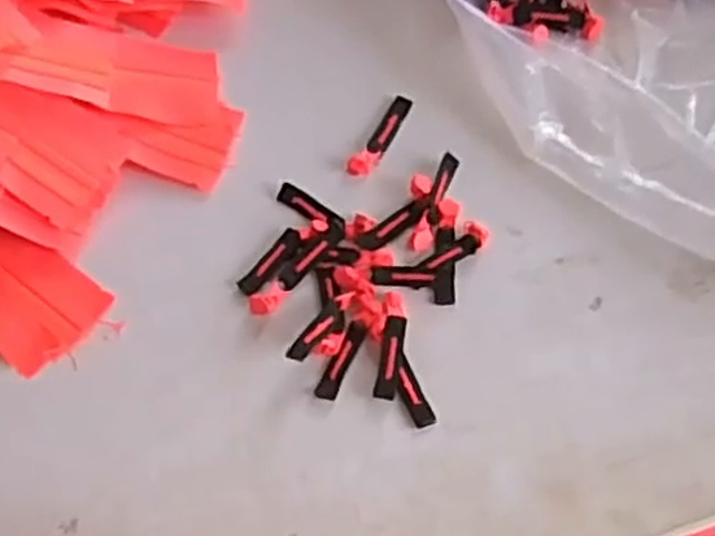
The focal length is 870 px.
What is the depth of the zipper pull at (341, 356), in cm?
47.1
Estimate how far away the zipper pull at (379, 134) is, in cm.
52.6
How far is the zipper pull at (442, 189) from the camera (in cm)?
51.2
